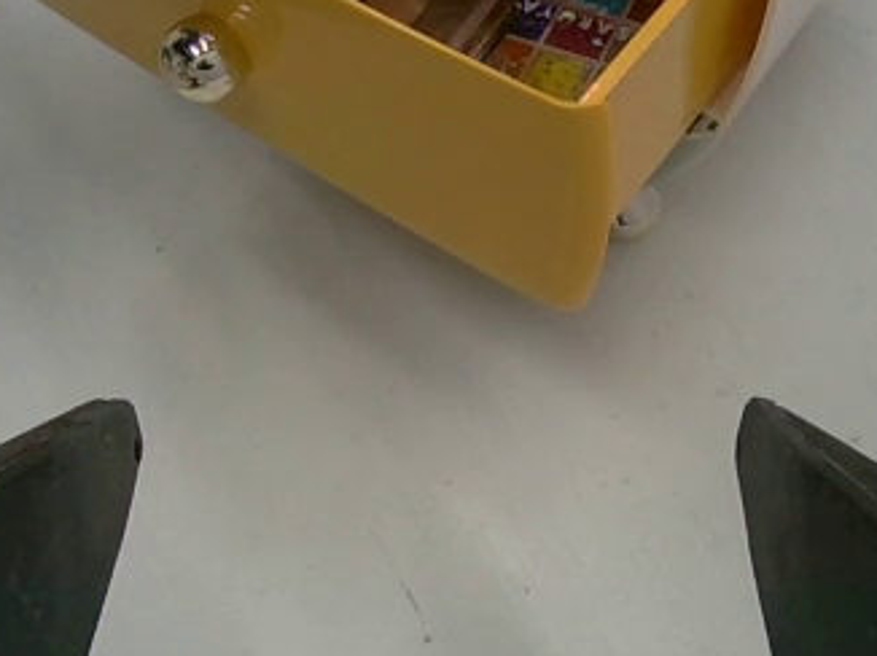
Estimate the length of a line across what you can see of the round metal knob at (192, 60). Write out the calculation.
True size ≈ 2.1 cm
Endpoints: (170, 30), (222, 99)
Size in pixels = √((222 - 170)² + (99 - 30)²) = 86 px
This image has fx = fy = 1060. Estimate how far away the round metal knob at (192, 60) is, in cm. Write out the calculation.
Distance from the camera = focal length × true size / size in pixels = 1060 × 2.1 / 86 = 25.9 cm
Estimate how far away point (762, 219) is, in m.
0.41
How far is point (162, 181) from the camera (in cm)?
42.6
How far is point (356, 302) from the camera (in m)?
0.39
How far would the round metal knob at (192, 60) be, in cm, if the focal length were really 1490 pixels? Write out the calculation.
Distance from the camera = focal length × true size / size in pixels = 1490 × 2.1 / 86 = 36.4 cm
